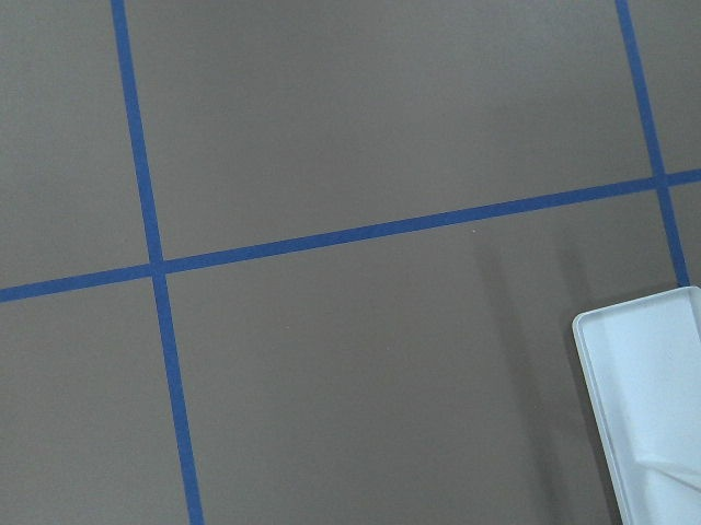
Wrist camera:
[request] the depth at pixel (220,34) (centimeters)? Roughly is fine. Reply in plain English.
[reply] The distance from the camera to pixel (220,34) comes out to 40 cm.
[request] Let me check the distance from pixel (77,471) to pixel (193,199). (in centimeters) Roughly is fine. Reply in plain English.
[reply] distance from pixel (77,471) to pixel (193,199) is roughly 22 cm
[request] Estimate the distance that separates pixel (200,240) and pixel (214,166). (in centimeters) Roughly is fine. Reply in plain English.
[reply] distance from pixel (200,240) to pixel (214,166) is roughly 6 cm
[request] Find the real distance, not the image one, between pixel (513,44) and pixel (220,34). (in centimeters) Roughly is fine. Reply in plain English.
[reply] Measured in 3D, the distance from pixel (513,44) to pixel (220,34) is 23 cm.
